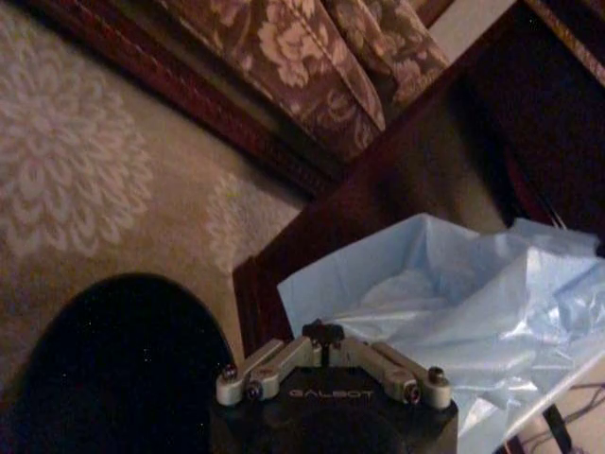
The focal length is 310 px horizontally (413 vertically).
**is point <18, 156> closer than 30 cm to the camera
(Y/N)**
N

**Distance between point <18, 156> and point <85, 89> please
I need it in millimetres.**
218 mm

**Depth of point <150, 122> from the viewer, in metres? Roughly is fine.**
0.83 m

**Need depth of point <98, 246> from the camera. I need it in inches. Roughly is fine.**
24 in

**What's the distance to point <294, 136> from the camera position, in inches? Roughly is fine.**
42 in

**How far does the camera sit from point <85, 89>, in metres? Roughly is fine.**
0.72 m

